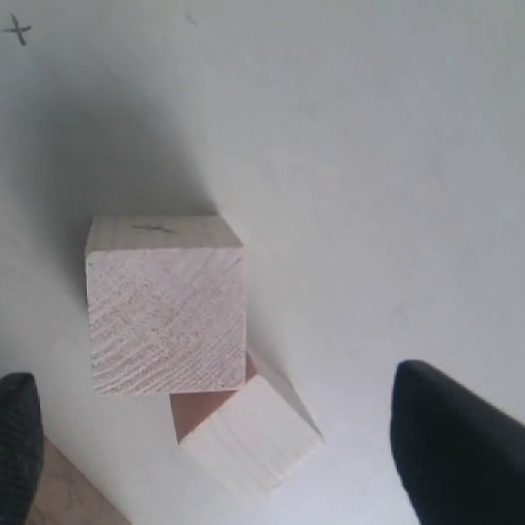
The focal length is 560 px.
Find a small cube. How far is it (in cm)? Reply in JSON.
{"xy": [249, 434], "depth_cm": 20.3}
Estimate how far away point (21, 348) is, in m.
0.225
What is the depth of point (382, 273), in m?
0.240
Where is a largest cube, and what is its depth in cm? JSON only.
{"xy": [166, 286], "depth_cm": 17.3}
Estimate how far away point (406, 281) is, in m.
0.243
